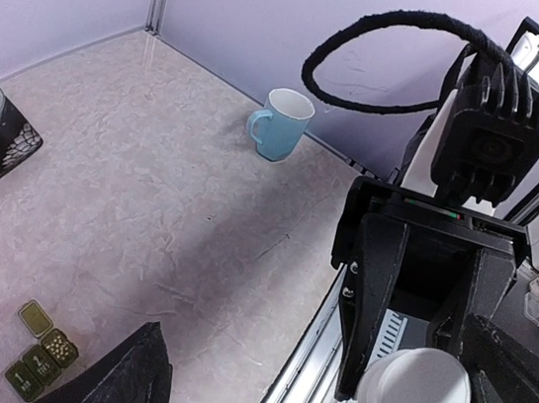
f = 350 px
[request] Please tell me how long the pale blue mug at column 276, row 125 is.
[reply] 4.9 in
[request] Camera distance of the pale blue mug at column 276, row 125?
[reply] 22.0 in
